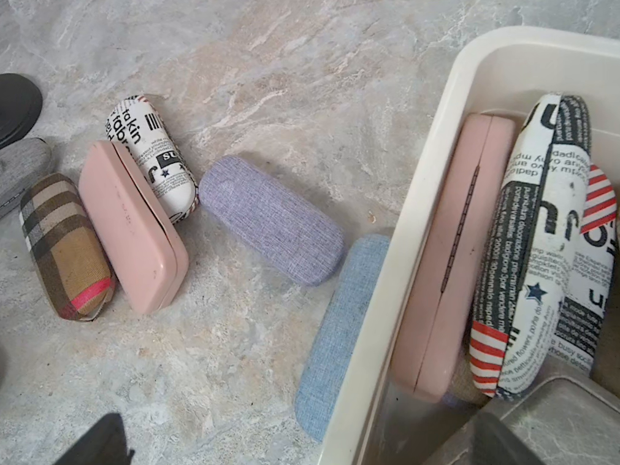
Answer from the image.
### What distance is the light blue case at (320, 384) from the camera at, in inches? Leave out the unit.
12.2

### How far must I translate sideways so my jaws align with the light blue case, in inches?
0.8 to the right

